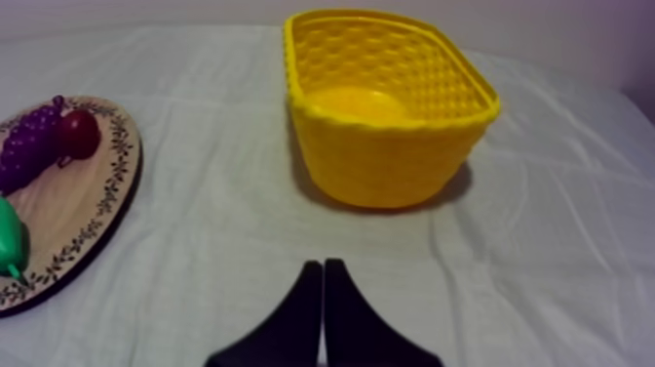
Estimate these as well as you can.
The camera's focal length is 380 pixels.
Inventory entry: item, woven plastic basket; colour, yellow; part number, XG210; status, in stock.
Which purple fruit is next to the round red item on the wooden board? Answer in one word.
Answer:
Grapes
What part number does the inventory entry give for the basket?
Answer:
The part number is XG210.
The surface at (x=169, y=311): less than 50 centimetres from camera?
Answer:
yes
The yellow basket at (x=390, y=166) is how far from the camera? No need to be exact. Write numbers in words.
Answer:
twenty-eight centimetres
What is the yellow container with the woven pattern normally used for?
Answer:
Holding or carrying things
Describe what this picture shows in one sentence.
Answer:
An empty yellow basket stands on a white cloth, with a patterned wooden board holding purple grapes, a red fruit and a green item to its left, and dark gripper fingers at the bottom.
